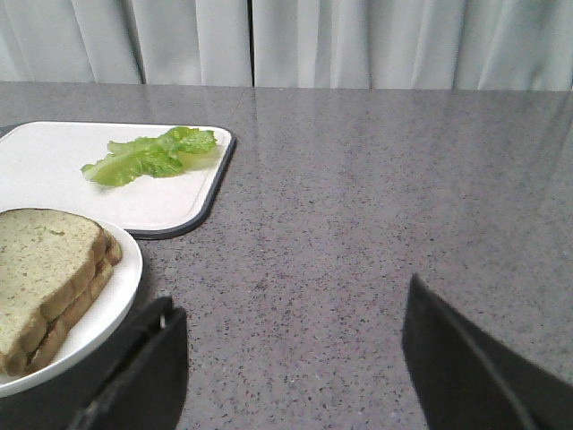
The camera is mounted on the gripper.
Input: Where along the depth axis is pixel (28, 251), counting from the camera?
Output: 0.339 metres.
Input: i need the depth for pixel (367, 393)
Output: 0.284 metres.
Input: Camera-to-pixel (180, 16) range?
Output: 0.725 metres.
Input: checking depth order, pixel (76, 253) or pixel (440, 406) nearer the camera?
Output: Pixel (440, 406).
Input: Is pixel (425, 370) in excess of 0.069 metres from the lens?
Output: Yes.
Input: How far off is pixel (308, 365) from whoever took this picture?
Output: 0.302 metres.
